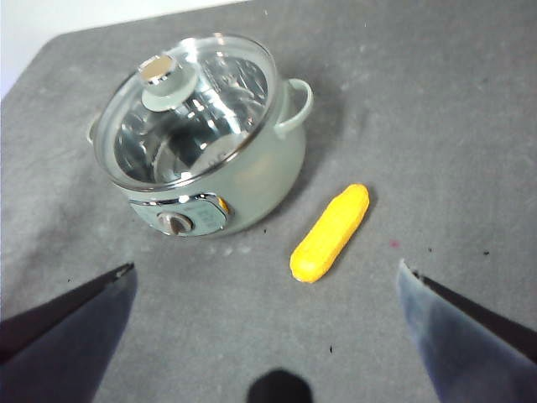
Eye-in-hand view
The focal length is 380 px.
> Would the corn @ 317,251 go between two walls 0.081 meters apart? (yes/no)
yes
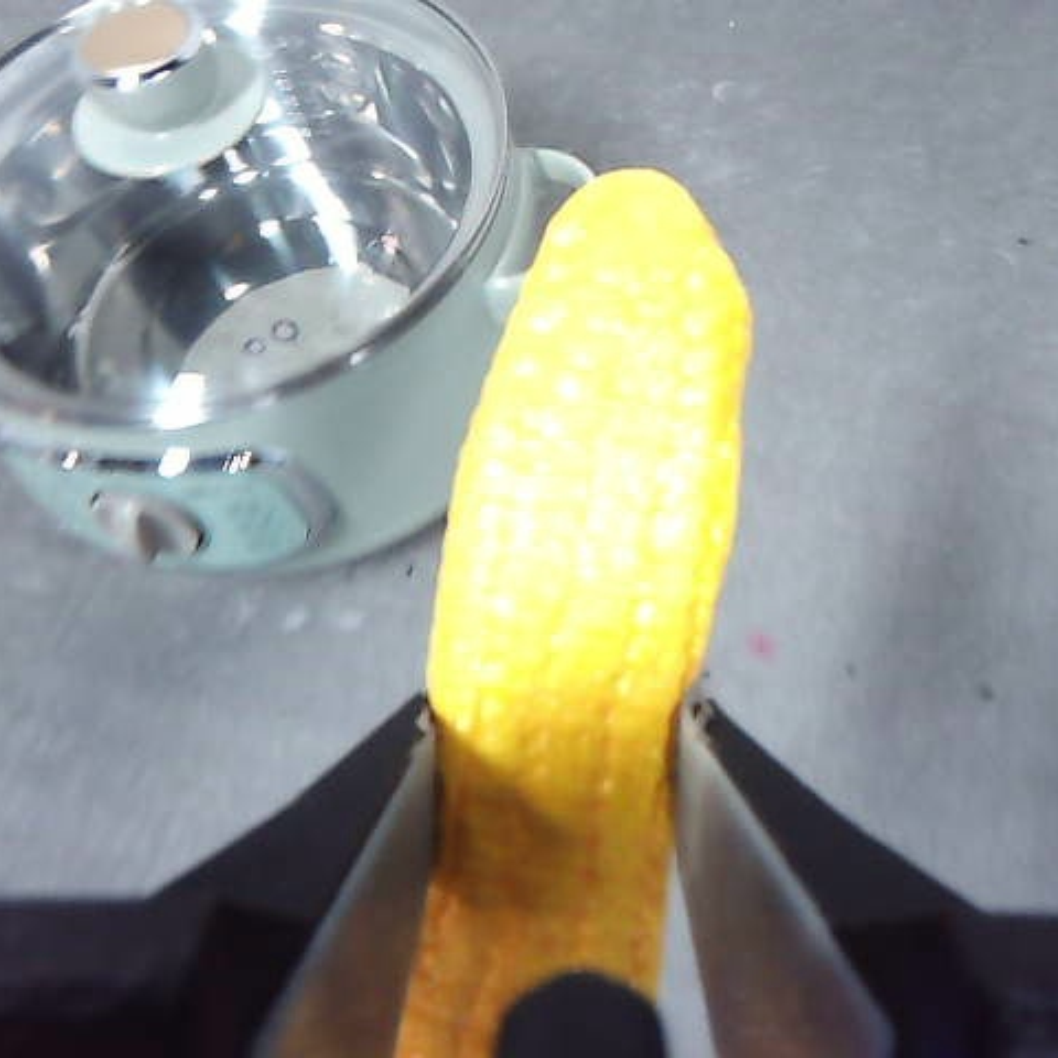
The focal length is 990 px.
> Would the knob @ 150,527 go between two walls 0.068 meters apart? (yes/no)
yes
